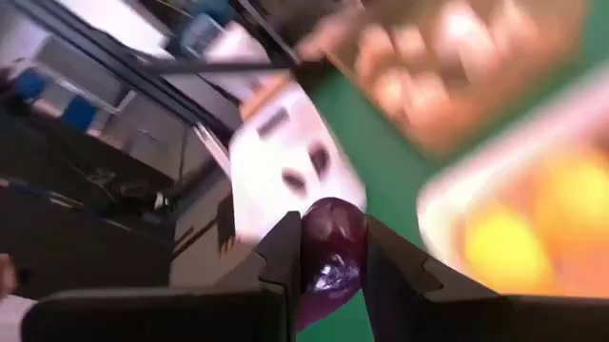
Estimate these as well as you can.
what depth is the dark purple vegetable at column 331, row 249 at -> Approximately 8.9 centimeters.
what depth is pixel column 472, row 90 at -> Approximately 28.8 centimeters.
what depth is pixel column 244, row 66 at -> Approximately 50.3 centimeters.
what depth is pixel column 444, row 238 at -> Approximately 21.8 centimeters.
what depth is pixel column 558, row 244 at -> Approximately 19.4 centimeters.
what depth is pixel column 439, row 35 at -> Approximately 33.5 centimeters.
